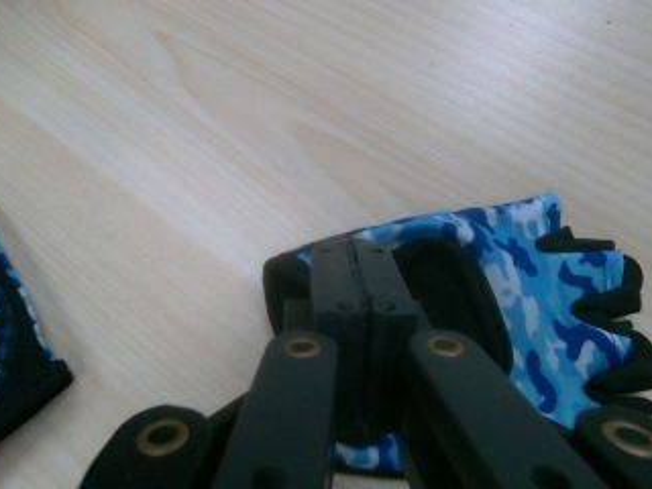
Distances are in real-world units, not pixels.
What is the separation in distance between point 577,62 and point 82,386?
247 mm

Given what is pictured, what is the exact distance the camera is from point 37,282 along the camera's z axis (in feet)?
0.506

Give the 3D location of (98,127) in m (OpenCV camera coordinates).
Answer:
(-0.097, -0.050, 0.183)

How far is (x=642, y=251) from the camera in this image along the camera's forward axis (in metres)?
0.172

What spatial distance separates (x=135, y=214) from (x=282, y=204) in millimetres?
57

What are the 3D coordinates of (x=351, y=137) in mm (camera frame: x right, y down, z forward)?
(10, -45, 187)

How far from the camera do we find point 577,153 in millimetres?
189

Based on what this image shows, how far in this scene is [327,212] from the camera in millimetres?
172

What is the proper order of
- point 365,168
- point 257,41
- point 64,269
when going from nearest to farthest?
point 64,269, point 365,168, point 257,41

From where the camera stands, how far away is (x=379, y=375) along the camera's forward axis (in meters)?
0.080

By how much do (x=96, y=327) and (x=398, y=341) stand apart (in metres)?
0.116

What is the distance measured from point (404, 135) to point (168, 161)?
9.9 centimetres

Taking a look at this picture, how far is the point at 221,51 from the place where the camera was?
0.203 m

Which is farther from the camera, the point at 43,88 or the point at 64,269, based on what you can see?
the point at 43,88

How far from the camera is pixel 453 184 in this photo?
180 millimetres

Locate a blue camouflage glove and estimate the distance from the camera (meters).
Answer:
(534, 296), 0.146 meters

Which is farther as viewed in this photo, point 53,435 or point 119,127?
point 119,127

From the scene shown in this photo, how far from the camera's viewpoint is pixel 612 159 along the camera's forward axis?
189 millimetres
